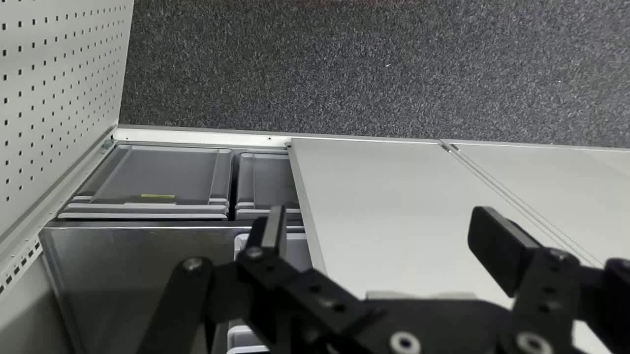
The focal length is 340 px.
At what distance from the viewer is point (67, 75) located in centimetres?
72.0

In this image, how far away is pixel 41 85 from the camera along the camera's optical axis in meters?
0.629

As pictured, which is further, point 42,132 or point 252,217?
point 252,217

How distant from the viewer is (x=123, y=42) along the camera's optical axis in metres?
1.029

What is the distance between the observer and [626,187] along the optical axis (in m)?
1.215

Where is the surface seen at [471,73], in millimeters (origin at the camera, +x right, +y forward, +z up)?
(633, 1322, 405)

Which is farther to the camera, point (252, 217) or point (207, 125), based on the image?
point (207, 125)

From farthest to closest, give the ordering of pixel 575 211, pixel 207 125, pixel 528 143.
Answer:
1. pixel 528 143
2. pixel 207 125
3. pixel 575 211

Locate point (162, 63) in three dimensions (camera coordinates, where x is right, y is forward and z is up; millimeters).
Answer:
(-493, 1129, 380)

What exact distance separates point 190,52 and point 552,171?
138.4 centimetres

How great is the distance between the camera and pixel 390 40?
1213 mm

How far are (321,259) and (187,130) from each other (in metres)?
0.777

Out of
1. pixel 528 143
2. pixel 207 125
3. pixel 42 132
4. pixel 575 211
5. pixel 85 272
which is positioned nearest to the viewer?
pixel 42 132

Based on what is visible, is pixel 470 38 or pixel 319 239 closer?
pixel 319 239

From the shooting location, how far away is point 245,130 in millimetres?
1287

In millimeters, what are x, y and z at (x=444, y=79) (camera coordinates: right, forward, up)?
(526, 1316, 380)

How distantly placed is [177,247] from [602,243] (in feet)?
3.579

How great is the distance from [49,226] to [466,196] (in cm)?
110.4

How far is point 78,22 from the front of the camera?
2.367 ft

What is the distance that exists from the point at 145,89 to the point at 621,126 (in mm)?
2049

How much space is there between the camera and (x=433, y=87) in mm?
1327

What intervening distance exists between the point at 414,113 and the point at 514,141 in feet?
1.705

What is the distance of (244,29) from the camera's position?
112.1 cm
